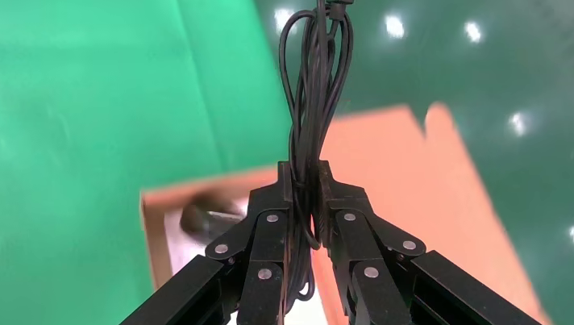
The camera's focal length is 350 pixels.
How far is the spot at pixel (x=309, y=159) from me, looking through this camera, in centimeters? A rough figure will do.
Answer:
14 centimetres
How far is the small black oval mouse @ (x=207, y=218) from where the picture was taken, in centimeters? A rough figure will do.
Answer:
35 centimetres
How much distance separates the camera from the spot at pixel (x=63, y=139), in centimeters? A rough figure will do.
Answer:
33 centimetres
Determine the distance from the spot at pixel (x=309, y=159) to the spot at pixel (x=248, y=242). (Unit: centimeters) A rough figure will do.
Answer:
5 centimetres
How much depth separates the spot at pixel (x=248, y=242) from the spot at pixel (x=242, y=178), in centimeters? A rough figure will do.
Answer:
27 centimetres
